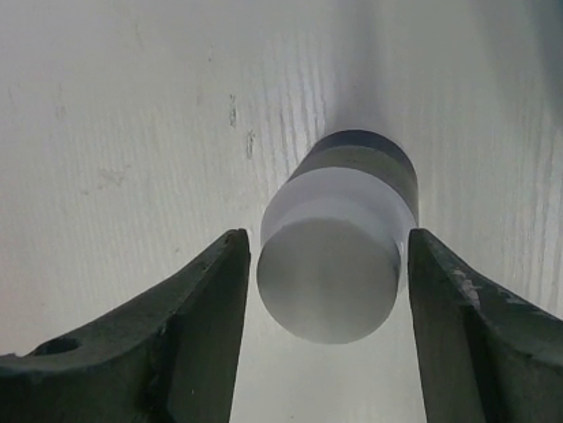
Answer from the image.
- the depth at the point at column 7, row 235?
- About 27.3 centimetres
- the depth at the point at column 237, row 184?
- About 23.3 centimetres
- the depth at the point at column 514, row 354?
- About 6.4 centimetres
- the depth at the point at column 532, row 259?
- About 21.4 centimetres
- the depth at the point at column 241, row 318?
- About 13.8 centimetres
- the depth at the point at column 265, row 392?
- About 27.0 centimetres
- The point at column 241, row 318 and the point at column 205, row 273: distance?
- About 3.2 centimetres
